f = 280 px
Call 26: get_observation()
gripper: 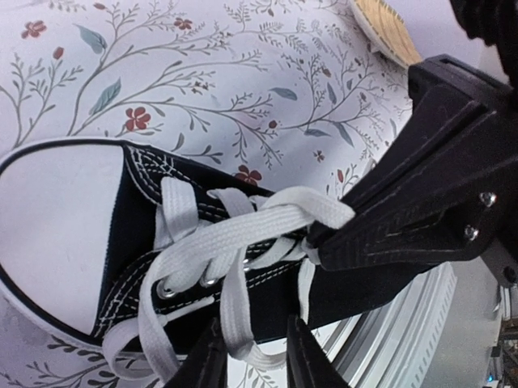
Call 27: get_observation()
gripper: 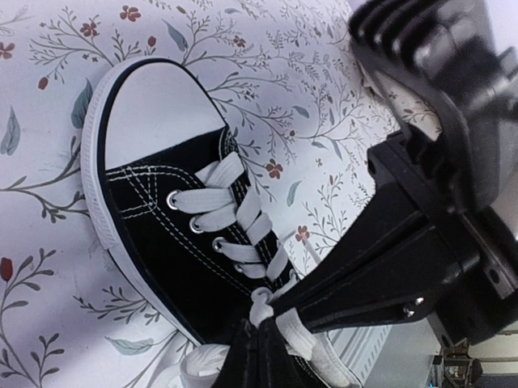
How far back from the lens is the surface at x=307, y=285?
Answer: 104 millimetres
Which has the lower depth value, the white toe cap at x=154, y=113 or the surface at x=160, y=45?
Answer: the white toe cap at x=154, y=113
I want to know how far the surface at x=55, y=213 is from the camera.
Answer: 114 millimetres
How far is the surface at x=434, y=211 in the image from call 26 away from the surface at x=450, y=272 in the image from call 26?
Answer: 323 millimetres
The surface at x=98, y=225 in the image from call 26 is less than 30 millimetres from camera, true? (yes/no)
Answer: no
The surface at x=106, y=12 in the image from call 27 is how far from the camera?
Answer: 144 millimetres
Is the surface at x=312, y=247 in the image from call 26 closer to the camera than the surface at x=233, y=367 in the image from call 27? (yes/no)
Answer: no
